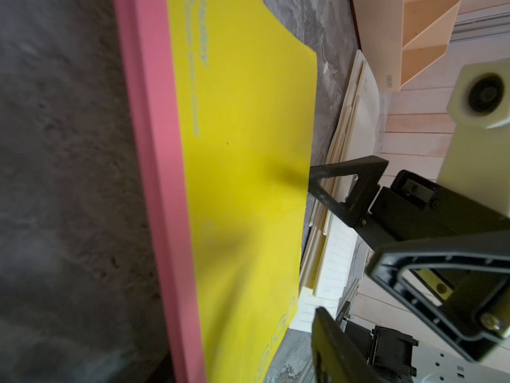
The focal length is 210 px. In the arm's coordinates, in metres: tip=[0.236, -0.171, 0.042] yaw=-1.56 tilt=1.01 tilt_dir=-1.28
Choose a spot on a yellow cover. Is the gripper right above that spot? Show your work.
Yellow cover: at (244, 68)
Spot straight below the gripper: (234, 303)
Error right in the picture ≈ 0.008 m
Error up in the picture ≈ 0.097 m
Picture right, in the arm's axes = (cos(yaw), sin(yaw)) = (cos(-1.56), sin(-1.56)) = (0.011, -1.000)
Picture up, in the arm's axes = (-sin(yaw), cos(yaw)) = (1.000, 0.011)
Move = error right × picture right + error up × picture up = 0.008 × (0.011, -1.000) + 0.097 × (1.000, 0.011) = (0.097, -0.007) m
Target = tip + move = (0.236, -0.171) + (0.097, -0.007) = (0.333, -0.178) m
Distance to move = √(0.097² + (-0.007)²) = 0.097 m
Lined up (within 0.02 m)? 0.097 ≥ 0.02, so no
